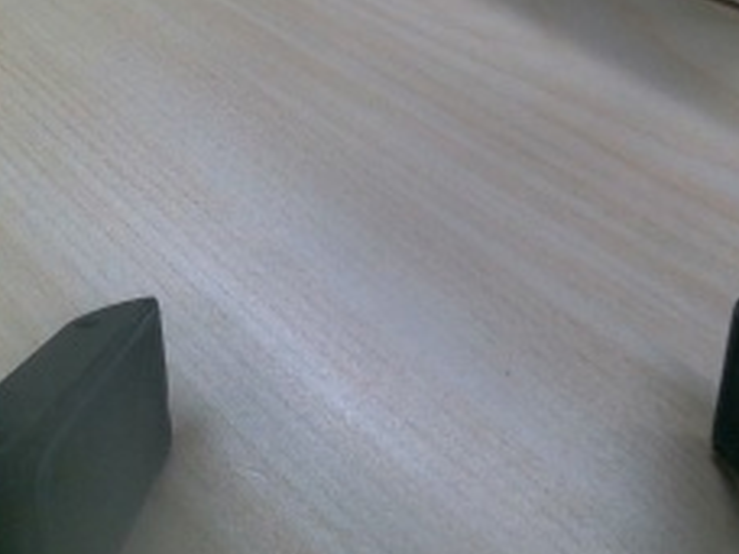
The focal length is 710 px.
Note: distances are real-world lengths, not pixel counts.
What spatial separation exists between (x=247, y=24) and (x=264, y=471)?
3.69 inches

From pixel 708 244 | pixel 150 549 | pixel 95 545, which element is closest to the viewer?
pixel 95 545

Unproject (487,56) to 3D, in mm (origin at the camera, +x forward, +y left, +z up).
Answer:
(141, -24, 44)

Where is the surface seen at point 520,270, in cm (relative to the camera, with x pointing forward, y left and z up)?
(11.7, -2.5, 0.1)

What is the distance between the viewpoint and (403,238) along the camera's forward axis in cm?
12.1

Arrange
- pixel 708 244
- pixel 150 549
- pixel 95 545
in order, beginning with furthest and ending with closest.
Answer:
1. pixel 708 244
2. pixel 150 549
3. pixel 95 545

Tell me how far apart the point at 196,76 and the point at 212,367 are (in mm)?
63

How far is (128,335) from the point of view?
0.269ft

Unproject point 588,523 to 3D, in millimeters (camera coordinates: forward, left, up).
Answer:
(97, -31, -34)

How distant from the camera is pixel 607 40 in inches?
5.60

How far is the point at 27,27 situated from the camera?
150mm

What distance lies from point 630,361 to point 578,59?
0.064 m

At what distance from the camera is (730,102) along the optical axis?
133mm

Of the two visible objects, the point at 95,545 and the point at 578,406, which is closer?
the point at 95,545

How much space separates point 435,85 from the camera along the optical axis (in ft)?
0.452

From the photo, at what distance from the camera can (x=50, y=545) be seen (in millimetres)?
62

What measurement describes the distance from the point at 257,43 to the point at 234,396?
76 millimetres

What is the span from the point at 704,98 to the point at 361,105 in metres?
0.065

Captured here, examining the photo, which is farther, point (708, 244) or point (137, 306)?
point (708, 244)

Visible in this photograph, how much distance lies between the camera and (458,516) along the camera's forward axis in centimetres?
9.8

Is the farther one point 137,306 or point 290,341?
point 290,341

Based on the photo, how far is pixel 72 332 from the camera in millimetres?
83
